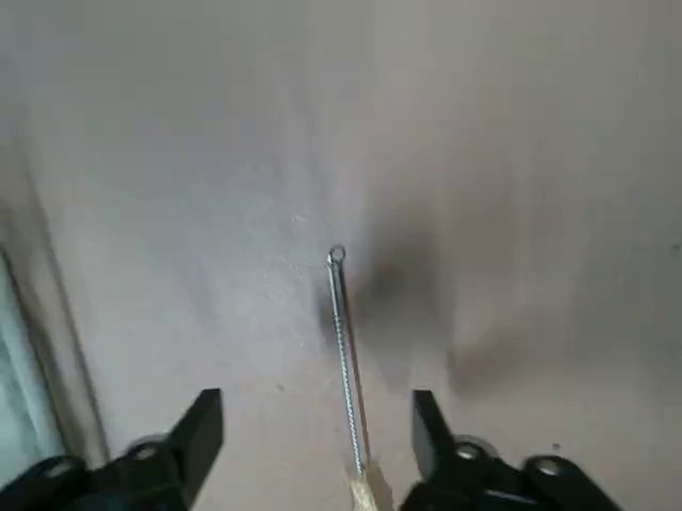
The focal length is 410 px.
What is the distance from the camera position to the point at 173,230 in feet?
0.600

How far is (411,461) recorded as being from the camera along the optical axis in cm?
17.4

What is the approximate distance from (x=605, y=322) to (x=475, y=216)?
5.2 centimetres

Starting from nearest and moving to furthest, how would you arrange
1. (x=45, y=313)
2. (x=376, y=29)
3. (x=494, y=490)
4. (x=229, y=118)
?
(x=494, y=490), (x=376, y=29), (x=229, y=118), (x=45, y=313)

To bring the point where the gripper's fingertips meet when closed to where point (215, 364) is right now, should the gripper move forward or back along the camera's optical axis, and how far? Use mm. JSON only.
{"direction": "forward", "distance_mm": 44}

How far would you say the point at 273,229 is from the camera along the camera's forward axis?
0.164 meters

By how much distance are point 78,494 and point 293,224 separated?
0.103 meters

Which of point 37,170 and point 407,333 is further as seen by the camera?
point 37,170

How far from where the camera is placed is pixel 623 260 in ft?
0.400

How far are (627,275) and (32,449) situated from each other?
33.3 cm

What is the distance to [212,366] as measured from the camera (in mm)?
201

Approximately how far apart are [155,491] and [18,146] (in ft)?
0.661

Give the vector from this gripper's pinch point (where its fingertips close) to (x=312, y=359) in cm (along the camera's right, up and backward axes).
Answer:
(-0.4, 1.1, -2.1)

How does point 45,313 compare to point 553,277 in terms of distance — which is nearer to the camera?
point 553,277

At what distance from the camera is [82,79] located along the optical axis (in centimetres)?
17.5

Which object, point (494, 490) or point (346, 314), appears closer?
point (494, 490)

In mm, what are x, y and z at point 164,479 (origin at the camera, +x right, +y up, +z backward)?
(-37, -46, -85)

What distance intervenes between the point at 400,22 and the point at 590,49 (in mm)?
53

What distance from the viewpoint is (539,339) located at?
0.138 metres

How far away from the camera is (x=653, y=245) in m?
0.118

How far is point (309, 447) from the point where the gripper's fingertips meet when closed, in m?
0.052

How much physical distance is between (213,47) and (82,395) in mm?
221

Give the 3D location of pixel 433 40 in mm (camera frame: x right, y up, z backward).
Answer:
(27, 65, -122)

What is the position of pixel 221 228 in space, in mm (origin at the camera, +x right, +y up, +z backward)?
(-51, 12, -173)

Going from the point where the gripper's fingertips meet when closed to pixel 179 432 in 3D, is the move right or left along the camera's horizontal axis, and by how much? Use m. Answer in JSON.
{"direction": "left", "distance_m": 0.037}

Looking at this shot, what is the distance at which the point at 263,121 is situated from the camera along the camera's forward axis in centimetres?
15.1

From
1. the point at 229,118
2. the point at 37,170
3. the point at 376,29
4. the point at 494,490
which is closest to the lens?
the point at 494,490
